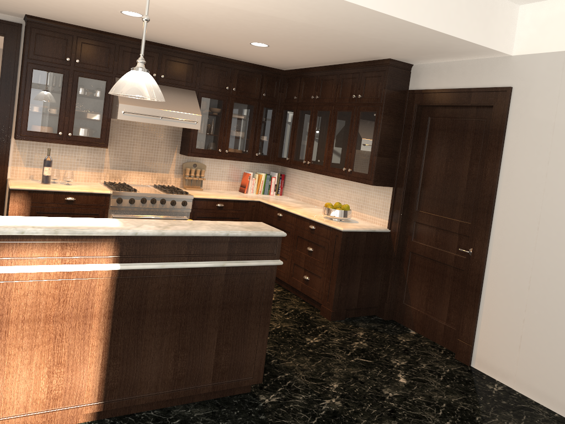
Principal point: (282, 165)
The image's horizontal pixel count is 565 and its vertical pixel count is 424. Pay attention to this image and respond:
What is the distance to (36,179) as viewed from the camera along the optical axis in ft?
17.4

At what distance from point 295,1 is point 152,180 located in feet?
11.4

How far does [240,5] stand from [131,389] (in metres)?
2.58

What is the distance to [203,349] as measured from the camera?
2919mm

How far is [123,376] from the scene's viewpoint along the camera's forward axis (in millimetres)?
2684

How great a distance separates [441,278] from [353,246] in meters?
0.85

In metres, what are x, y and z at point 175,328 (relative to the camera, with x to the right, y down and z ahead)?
(-0.62, 0.94, 2.81)

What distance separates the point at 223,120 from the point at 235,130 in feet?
0.72

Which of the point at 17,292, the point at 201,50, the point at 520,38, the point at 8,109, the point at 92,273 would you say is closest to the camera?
the point at 17,292

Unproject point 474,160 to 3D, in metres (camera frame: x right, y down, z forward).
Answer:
(1.70, -0.04, 4.31)

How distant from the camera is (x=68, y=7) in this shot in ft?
14.1

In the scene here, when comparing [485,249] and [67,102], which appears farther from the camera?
[67,102]

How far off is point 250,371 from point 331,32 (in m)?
2.63

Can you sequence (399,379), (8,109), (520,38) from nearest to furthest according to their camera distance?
1. (399,379)
2. (520,38)
3. (8,109)

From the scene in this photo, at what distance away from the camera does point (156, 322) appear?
275 cm

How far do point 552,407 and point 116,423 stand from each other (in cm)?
297

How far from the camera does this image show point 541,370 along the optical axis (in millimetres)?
3567

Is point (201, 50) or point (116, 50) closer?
point (116, 50)

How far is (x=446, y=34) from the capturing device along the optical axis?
3577mm

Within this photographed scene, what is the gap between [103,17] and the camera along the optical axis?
14.8 ft

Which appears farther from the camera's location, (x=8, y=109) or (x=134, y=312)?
(x=8, y=109)

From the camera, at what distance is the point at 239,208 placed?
19.6ft

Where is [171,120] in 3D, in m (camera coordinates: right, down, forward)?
(-1.24, -0.51, 5.43)
